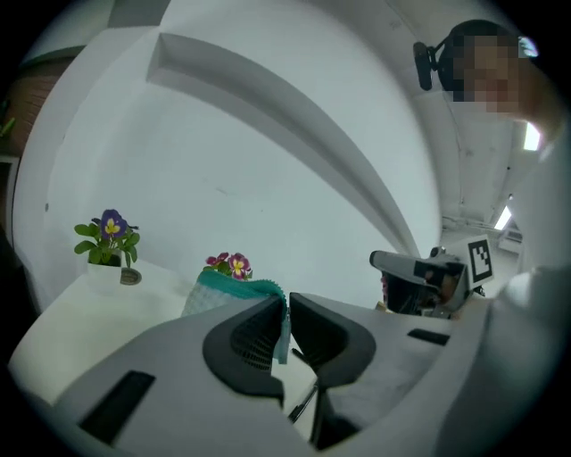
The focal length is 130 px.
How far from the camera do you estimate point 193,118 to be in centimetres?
37.2

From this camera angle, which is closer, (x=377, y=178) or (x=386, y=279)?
(x=386, y=279)

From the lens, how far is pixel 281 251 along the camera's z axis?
2.048 feet

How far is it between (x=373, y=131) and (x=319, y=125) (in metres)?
0.340

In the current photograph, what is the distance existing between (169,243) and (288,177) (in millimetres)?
559

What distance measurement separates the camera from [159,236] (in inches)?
15.75

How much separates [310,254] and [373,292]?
3.291 feet

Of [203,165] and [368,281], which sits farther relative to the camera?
[368,281]

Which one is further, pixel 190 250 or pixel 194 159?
pixel 190 250

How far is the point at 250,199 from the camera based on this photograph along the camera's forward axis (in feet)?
1.732

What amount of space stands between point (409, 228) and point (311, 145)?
43.59 inches

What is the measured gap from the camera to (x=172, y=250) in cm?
42.9

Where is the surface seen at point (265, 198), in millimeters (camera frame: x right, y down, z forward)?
(-81, -123, 553)

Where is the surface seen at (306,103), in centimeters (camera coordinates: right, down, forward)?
(8.5, -48.7, 41.6)

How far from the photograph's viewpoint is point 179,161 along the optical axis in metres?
0.391

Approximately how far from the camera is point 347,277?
34.69 inches

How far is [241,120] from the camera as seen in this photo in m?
0.450

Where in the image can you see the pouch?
[227, 292]
